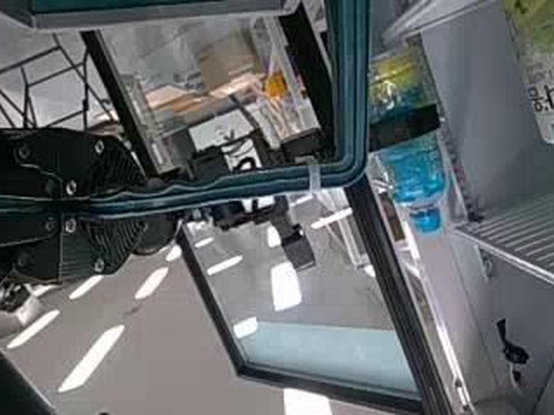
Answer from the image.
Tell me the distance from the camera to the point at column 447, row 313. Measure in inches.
23.0 inches
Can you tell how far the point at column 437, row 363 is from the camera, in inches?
24.3 inches
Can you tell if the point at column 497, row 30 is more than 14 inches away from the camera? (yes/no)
yes
